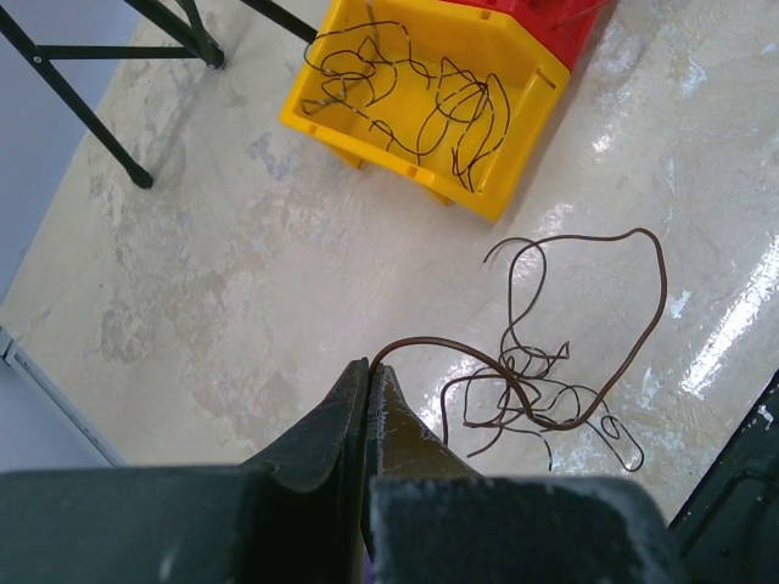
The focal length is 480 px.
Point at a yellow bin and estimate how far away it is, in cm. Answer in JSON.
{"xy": [385, 121], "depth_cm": 41.3}
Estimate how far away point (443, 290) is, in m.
0.385
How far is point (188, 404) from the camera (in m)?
0.466
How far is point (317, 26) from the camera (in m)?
0.453
